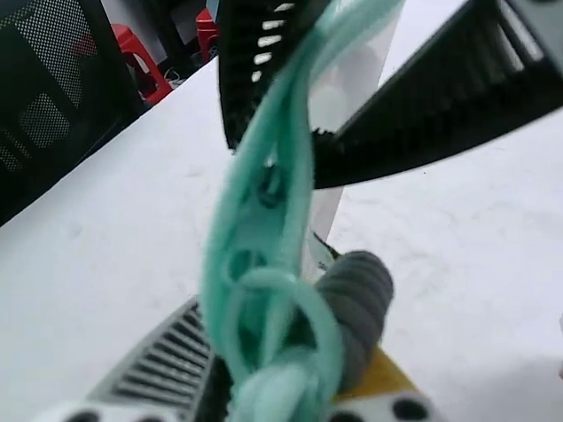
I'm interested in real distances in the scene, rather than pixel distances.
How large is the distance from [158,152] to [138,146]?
0.040 meters

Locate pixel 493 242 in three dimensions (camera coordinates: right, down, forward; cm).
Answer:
(14.1, 2.1, 26.8)

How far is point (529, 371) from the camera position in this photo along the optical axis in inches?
8.27

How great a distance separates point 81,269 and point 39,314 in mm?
49

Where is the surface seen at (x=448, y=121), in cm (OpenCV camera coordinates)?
(3.2, -1.7, 7.6)

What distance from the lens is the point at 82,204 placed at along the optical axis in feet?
1.485

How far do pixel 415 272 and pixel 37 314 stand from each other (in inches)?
12.55

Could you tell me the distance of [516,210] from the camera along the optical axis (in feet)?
0.919

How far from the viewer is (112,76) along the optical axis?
613mm

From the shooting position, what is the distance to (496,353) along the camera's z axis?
22.1 cm

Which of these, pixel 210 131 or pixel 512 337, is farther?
pixel 210 131

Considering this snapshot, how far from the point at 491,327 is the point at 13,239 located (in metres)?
0.471

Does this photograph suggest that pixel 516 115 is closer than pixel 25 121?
Yes

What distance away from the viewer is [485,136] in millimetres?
73

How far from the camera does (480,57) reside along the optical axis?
2.79 inches

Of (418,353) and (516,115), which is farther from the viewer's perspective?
(418,353)

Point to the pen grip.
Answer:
[354, 295]

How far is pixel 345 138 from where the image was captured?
3.60 inches

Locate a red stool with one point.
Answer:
(140,65)
